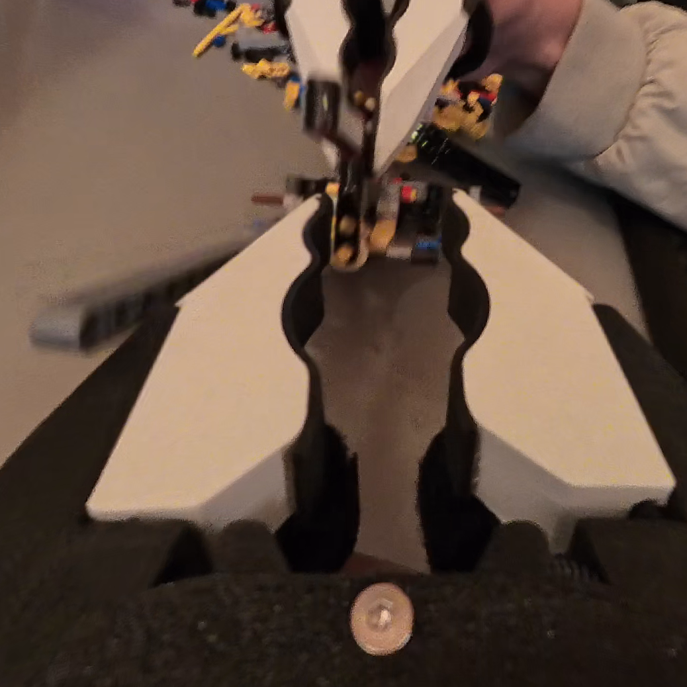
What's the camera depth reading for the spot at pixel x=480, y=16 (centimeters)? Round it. about 19 cm
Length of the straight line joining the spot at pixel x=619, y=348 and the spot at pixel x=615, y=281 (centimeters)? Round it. about 28 cm
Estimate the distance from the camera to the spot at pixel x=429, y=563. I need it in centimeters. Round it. about 20 cm
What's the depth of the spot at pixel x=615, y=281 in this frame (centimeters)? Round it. about 32 cm
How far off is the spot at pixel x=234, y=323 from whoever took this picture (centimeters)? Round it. about 9 cm
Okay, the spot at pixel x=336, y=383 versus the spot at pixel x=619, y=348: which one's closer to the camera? the spot at pixel x=619, y=348
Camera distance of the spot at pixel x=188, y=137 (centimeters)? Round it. about 29 cm
